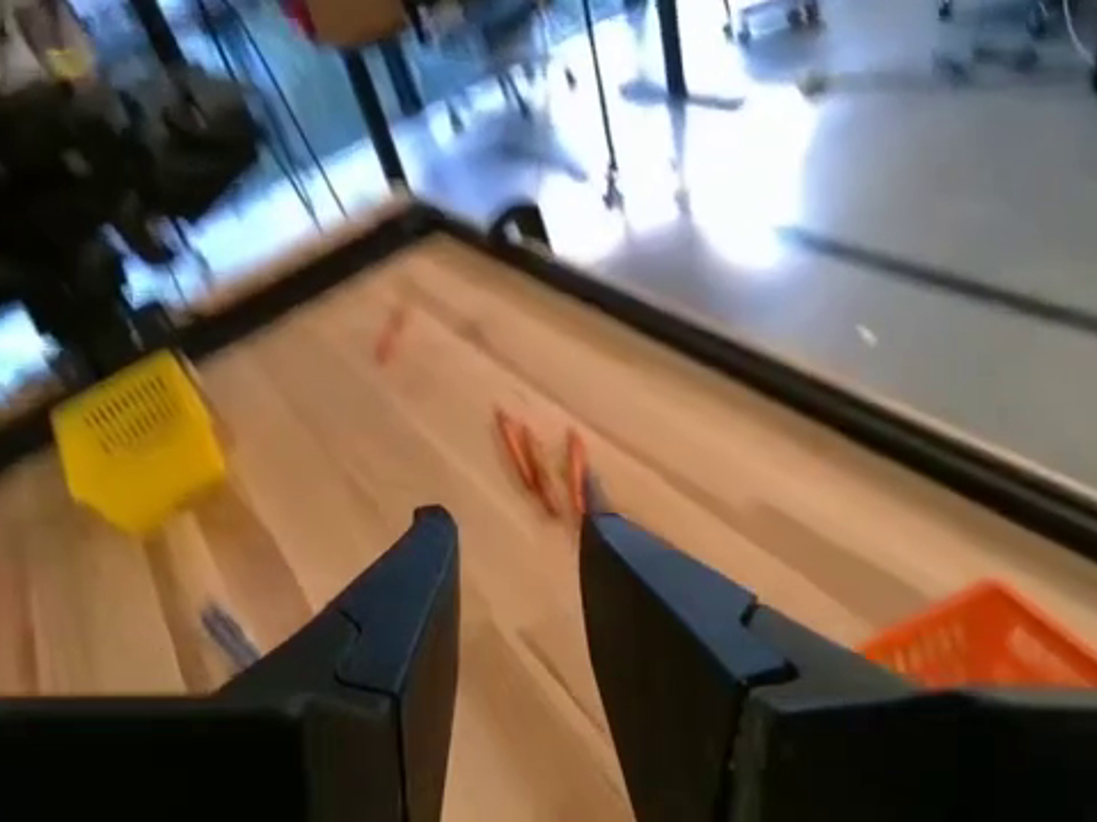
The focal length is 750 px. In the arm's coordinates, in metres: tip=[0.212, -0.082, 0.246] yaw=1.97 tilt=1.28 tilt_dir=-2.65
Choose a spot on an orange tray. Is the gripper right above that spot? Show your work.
Orange tray: at (981, 639)
Spot straight below the gripper: below the image
Gap right in the image ≈ 0.143 m
Gap up in the image ≈ 0.103 m
Image right, in the arm's axes = (cos(yaw), sin(yaw)) = (cos(1.97), sin(1.97)) = (-0.389, 0.921)
Image up, in the arm's axes = (-sin(yaw), cos(yaw)) = (-0.921, -0.389)
Move = gap right * image right + gap up * image up = 0.143 * (-0.389, 0.921) + 0.103 * (-0.921, -0.389) = (-0.150, 0.092) m
Target = tip + move = (0.212, -0.082) + (-0.150, 0.092) = (0.062, 0.010) m
Length of the move = sqrt((-0.150)^2 + 0.092^2) = 0.176 m
Lined up (within 0.02 m)? 0.176 >= 0.02, so no
